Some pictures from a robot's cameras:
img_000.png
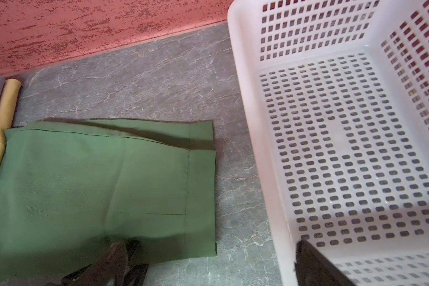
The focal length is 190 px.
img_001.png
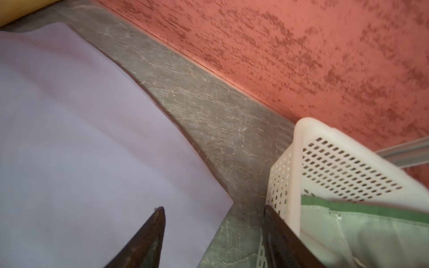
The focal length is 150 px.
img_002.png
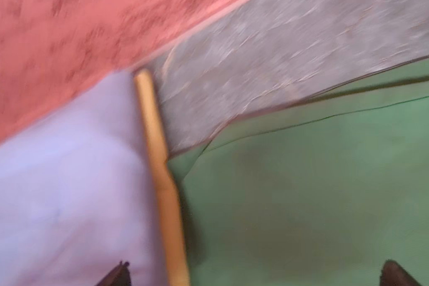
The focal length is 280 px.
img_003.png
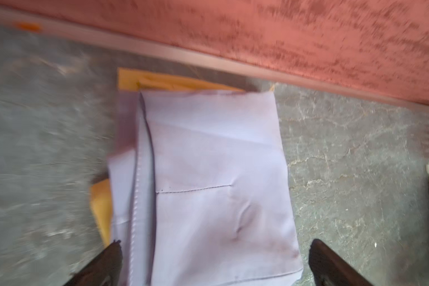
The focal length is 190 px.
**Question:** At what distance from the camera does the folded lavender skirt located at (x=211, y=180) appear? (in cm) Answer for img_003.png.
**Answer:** Approximately 19.7 centimeters

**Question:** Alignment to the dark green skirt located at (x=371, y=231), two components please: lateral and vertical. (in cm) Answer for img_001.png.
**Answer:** Right: 26.2 centimeters, down: 16.2 centimeters

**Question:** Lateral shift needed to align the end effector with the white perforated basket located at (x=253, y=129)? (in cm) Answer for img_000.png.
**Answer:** Right: 4.7 centimeters

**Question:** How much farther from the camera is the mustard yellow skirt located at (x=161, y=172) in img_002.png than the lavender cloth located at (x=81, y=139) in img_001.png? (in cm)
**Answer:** 6.1 centimeters

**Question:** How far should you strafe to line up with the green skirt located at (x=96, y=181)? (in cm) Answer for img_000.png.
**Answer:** Left: 17.3 centimeters

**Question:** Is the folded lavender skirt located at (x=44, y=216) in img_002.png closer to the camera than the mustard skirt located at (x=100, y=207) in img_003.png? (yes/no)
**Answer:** No

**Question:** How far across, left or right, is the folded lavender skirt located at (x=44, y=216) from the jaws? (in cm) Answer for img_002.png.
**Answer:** Left: 18.1 centimeters

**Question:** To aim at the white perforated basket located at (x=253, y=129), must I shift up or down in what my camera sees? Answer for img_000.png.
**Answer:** Up

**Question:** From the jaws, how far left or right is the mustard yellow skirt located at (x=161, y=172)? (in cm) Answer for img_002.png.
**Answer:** Left: 8.5 centimeters

